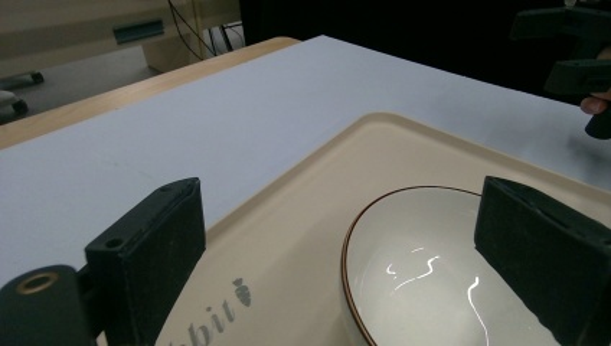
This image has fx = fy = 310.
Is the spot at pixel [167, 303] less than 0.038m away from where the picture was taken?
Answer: No
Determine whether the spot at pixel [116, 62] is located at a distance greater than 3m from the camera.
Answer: No
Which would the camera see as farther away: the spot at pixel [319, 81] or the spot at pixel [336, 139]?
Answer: spot at pixel [319, 81]
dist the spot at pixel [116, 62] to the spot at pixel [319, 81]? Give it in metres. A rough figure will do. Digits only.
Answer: 1.84
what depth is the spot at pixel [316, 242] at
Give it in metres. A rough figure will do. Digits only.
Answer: 0.22
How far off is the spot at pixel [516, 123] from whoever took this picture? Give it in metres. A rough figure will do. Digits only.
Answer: 0.37
